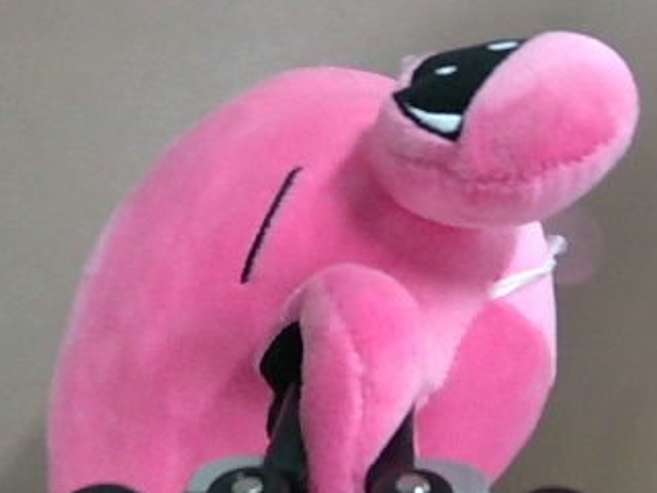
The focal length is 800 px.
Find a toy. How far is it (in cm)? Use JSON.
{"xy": [351, 205], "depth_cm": 17.5}
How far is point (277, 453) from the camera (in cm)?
13.2
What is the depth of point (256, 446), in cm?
17.1
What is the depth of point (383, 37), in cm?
66.8
